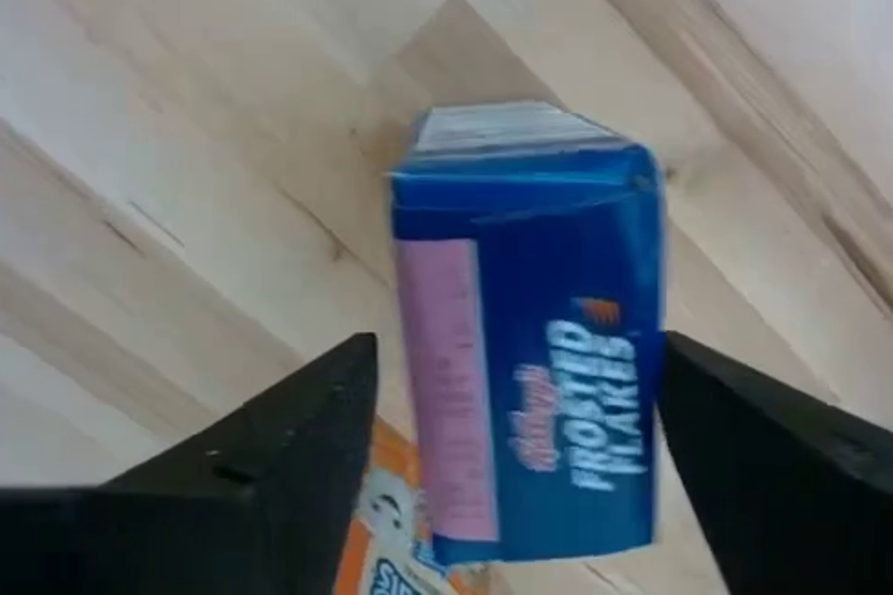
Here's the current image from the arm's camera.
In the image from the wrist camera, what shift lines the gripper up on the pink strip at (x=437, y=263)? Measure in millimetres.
Just 16 mm to the left and 23 mm up.
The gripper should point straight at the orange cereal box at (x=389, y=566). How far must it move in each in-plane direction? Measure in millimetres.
Needs 36 mm to the left and 96 mm down to point at the orange cereal box at (x=389, y=566).
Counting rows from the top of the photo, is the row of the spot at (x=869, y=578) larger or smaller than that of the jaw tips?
The row number is larger for the spot at (x=869, y=578).
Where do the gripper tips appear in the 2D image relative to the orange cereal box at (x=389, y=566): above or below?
In the 2D image, the gripper tips are above the orange cereal box at (x=389, y=566).
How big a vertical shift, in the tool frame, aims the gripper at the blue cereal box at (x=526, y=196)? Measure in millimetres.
The blue cereal box at (x=526, y=196) is 33 mm up.
